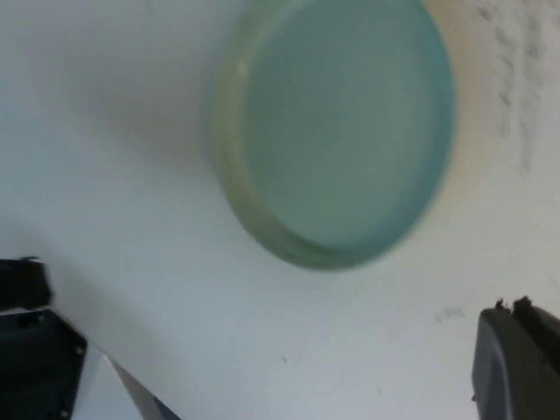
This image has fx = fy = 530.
<question>What distance is the point at (165, 140) from the camera at? Use a full sentence.</question>
<answer>The camera is separated from the point at (165, 140) by 18.9 in.</answer>
<question>What's the distance from my viewpoint to the point at (458, 56)? Use a full sentence.</question>
<answer>The picture puts the point at (458, 56) at a depth of 12.4 in.</answer>
<question>whats closer to the camera the point at (339, 226) or the point at (49, 193)
Use a full sentence.</question>
<answer>Comparing the point at (339, 226) with the point at (49, 193), the nearer to the camera is the point at (339, 226).</answer>
